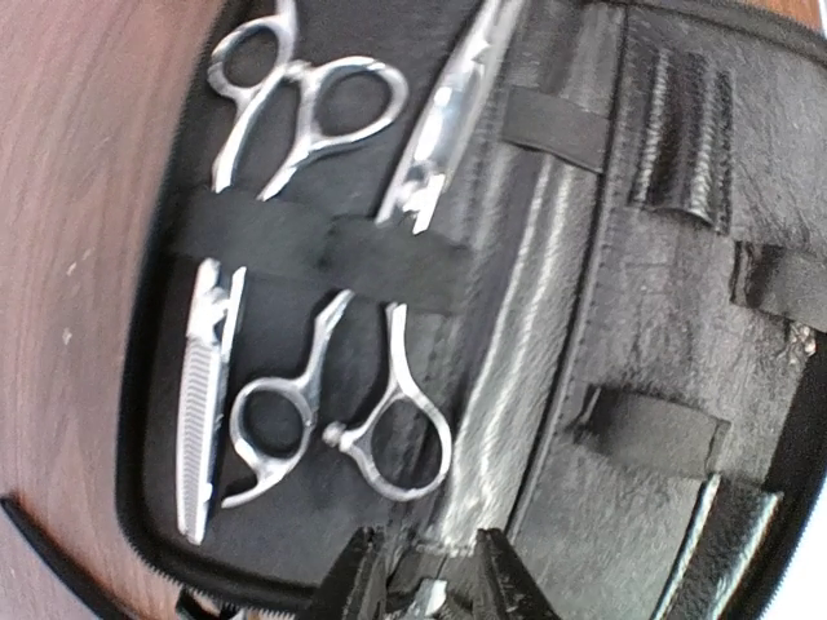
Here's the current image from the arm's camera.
| the black case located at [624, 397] side relative to gripper (left/right) | right |
| gripper advance to level with the black case (centimeters) | 2 |
